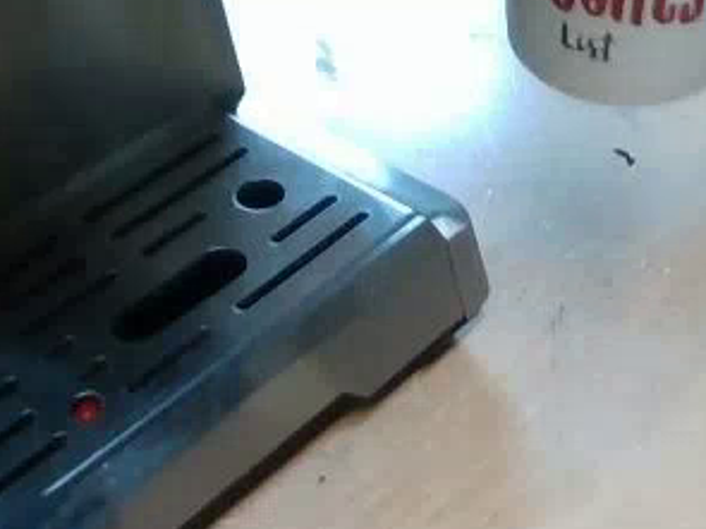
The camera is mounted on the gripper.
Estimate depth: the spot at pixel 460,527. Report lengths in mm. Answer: 494 mm
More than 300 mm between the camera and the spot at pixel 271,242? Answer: yes
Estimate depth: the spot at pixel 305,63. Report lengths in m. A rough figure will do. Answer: 0.71 m
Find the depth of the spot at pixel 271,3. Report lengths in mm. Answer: 753 mm
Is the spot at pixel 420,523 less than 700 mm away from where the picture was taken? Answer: yes
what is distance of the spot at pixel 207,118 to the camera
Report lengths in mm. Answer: 581 mm
